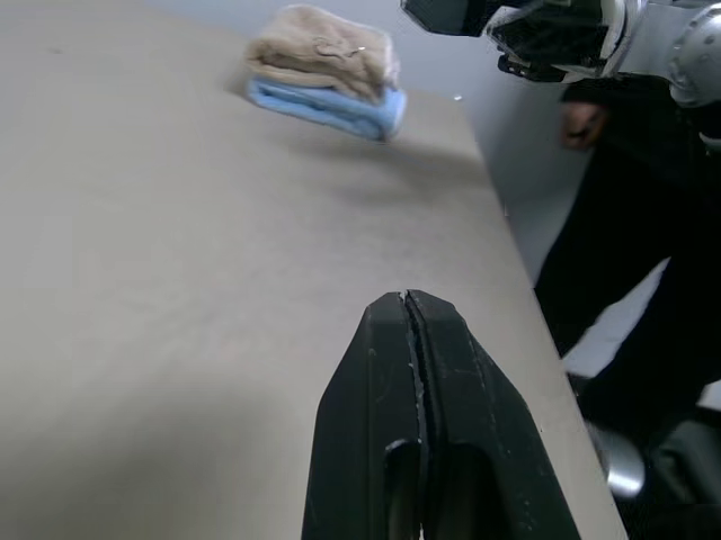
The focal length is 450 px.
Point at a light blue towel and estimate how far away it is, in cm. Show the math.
Position in the image: (323, 106)
Endpoints: (255, 103), (402, 115)
Span in pixels = √((402 − 255)² + (115 − 103)²) = 147 px
Real span ≈ 15.9 cm
Depth = focal length × real span / span in pixels = 450 × 15.9 / 147 = 48.7 cm
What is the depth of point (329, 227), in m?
0.316
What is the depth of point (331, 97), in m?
0.464
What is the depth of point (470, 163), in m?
0.512
